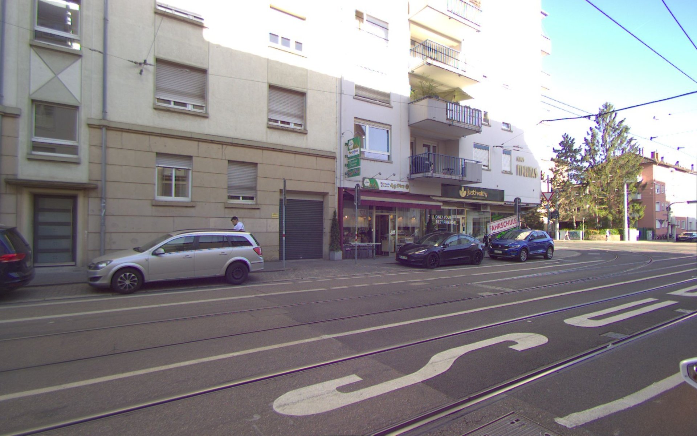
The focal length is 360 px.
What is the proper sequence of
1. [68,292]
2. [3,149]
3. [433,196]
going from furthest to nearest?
1. [433,196]
2. [3,149]
3. [68,292]

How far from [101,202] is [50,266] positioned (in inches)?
90.6

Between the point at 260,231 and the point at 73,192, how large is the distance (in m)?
6.27

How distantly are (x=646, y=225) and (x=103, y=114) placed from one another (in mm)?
71065

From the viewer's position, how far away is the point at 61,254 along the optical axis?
11532 mm

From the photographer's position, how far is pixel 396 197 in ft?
58.0

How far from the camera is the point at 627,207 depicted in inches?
2070

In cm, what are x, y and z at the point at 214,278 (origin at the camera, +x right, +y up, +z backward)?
(-406, -163, -1057)

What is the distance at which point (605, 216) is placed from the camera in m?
54.6

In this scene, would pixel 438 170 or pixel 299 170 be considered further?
pixel 438 170

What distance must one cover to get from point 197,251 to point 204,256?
251 millimetres

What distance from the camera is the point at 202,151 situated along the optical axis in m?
13.4

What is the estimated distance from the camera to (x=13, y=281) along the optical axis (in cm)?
772

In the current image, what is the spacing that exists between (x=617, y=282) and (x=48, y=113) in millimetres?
19362

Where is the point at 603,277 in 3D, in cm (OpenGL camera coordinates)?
(739, -159, -1048)

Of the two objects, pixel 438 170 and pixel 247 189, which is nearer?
pixel 247 189

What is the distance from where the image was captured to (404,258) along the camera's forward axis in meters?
14.9

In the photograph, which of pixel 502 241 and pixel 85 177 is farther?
pixel 502 241

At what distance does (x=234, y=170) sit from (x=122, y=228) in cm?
434

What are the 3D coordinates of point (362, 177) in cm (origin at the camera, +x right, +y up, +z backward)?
(53, 203, -1743)

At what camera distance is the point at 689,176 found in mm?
69037

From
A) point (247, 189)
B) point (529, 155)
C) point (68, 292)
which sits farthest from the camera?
point (529, 155)

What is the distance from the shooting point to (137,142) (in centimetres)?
1228
